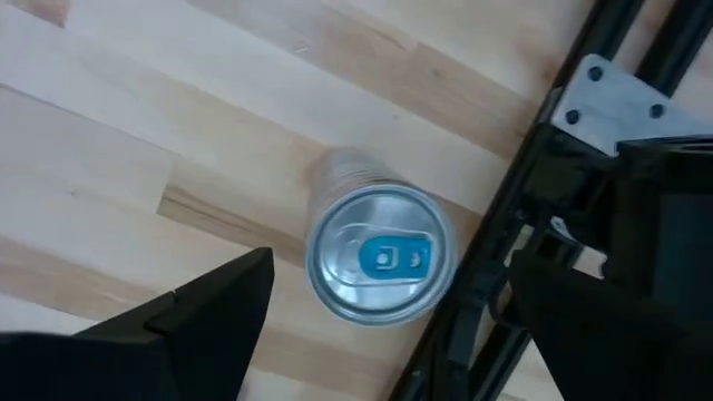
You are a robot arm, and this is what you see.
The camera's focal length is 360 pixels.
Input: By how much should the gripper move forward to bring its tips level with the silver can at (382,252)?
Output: Looks like 1.1 cm.
